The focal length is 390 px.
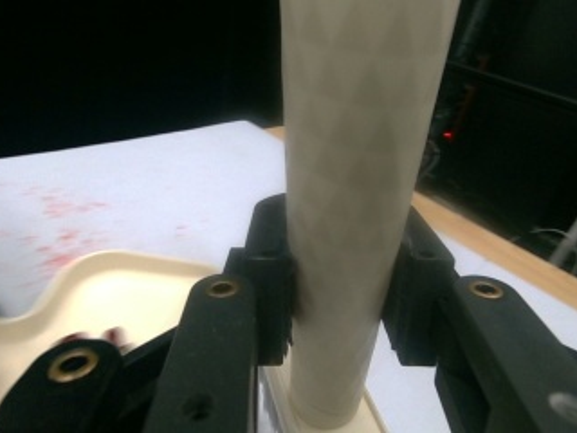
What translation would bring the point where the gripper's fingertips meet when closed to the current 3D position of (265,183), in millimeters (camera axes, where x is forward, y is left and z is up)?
(342, 37, 45)

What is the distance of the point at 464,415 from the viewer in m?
0.065

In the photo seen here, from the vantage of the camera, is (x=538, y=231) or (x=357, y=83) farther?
(x=538, y=231)

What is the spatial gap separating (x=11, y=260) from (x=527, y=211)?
176.3 centimetres

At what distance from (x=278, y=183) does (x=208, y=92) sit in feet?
3.125

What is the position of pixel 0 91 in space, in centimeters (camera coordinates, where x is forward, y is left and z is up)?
(84.5, 61.2, 26.7)

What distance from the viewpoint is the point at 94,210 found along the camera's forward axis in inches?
14.15

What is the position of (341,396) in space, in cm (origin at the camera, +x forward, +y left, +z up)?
(10.7, -1.5, -4.9)

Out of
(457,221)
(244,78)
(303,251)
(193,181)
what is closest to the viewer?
(303,251)

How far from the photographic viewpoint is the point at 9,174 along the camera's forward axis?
0.383m

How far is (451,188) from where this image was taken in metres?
1.923

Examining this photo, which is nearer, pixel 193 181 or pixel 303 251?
pixel 303 251

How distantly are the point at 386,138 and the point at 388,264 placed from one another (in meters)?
0.030

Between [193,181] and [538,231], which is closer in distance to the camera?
[193,181]

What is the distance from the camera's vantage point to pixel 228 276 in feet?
0.246

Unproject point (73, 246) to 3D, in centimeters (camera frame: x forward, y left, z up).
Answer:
(31.5, 17.1, -2.4)

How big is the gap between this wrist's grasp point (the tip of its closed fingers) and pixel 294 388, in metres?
0.048

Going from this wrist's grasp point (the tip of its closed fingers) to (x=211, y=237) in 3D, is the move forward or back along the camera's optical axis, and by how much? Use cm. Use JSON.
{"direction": "forward", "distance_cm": 24.3}

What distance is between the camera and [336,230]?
0.233ft

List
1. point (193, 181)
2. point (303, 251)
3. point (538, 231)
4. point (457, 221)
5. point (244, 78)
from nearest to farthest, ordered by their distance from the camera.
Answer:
point (303, 251) → point (193, 181) → point (457, 221) → point (244, 78) → point (538, 231)

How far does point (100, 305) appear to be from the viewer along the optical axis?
27.1cm

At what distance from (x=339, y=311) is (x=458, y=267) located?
1.092 ft

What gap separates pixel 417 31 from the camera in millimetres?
51

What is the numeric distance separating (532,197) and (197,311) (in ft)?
5.906

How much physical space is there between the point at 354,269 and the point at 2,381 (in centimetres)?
23.5

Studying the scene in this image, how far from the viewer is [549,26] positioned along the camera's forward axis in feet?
4.785

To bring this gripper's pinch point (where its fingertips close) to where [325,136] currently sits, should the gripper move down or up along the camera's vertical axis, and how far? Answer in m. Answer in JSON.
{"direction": "up", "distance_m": 0.019}
